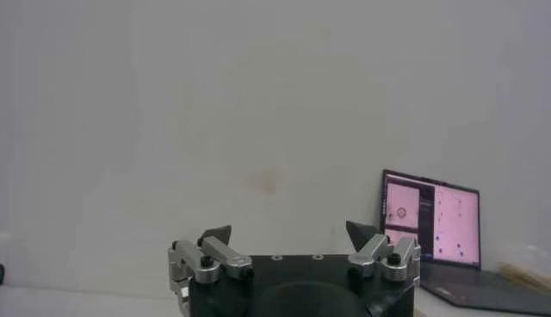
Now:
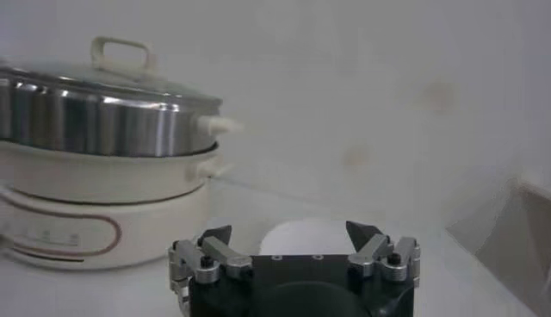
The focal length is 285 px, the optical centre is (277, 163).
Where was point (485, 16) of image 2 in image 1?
[295, 119]
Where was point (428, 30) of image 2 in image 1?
[251, 126]
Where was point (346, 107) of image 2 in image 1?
[180, 193]
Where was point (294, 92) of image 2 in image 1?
[124, 178]
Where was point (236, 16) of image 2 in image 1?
[58, 98]
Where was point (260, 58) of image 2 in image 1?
[85, 141]
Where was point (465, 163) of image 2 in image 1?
[293, 241]
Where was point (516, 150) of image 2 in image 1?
[331, 226]
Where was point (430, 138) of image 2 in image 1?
[261, 220]
